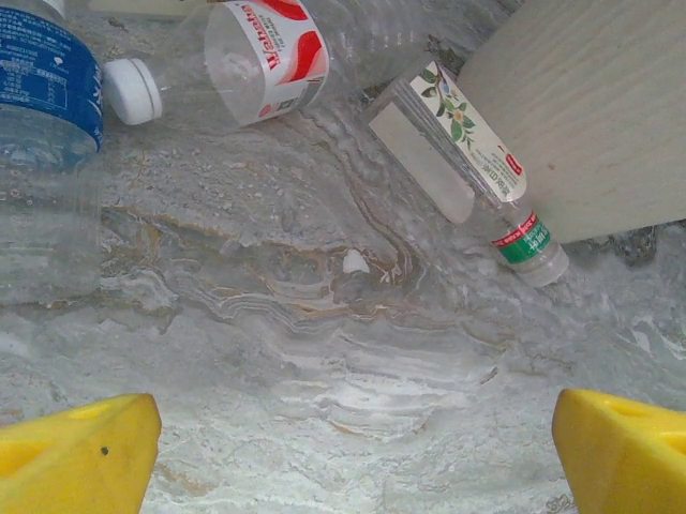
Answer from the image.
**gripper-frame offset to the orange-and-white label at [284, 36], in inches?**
It's 1.6 inches to the left, 3.3 inches up and 8.0 inches forward.

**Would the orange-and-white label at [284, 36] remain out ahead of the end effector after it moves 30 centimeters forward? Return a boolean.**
False

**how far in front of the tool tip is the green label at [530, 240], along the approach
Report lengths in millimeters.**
236 millimeters along the approach axis.

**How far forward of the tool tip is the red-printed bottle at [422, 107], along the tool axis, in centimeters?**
23.8 centimeters.

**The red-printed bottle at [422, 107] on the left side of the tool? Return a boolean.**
False

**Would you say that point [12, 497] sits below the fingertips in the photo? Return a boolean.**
True.

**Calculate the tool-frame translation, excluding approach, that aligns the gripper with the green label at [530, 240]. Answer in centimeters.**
In the gripper's own frame, pointing the fingers straight at the green label at [530, 240] calls for a shift of 13.9 centimeters to the right and 5.8 centimeters down.

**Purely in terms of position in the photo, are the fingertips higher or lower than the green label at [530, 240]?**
The fingertips are lower in the photo.

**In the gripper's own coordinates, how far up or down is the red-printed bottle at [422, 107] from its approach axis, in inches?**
The up/down offset of the red-printed bottle at [422, 107] from the tool axis, in gripper coordinates, is 1.6 inches up.

